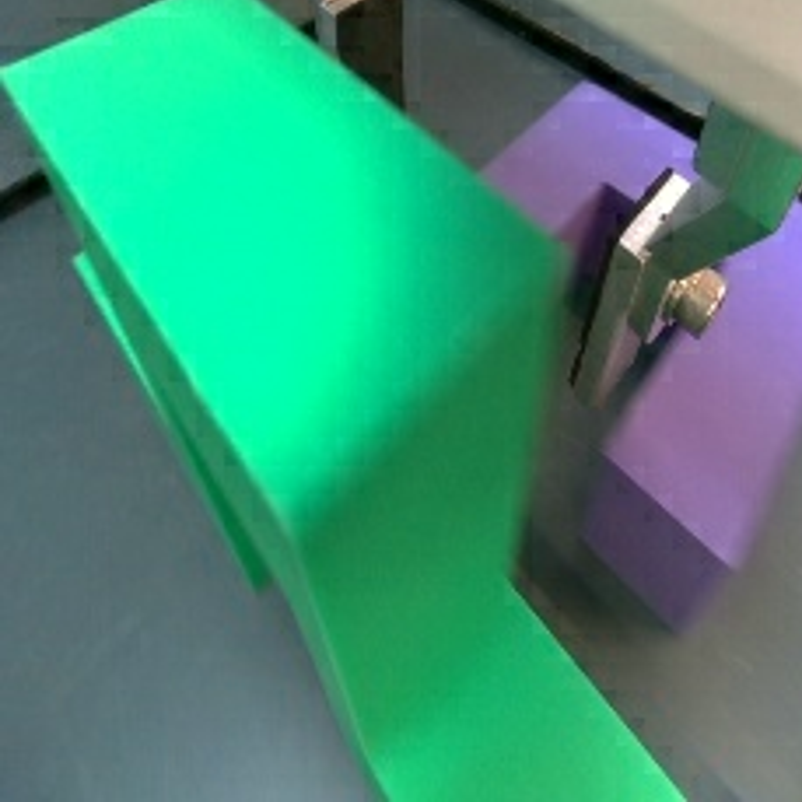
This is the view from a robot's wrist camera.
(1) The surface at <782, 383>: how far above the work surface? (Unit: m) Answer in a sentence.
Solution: It's 0.030m up.
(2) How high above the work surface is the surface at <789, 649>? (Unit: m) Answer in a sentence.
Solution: It's 0.000m up.
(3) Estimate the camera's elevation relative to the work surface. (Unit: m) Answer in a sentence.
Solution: It's 0.133m up.
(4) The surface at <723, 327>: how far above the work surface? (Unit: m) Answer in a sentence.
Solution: Its height is 0.030m.
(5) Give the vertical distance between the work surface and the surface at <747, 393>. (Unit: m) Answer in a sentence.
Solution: It's 0.030m up.
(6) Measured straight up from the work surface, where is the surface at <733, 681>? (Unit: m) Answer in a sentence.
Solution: Its height is 0.000m.
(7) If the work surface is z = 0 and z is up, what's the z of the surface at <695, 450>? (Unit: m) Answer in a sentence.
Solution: It's 0.030m up.
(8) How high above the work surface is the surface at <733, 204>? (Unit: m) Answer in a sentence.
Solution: It's 0.072m up.
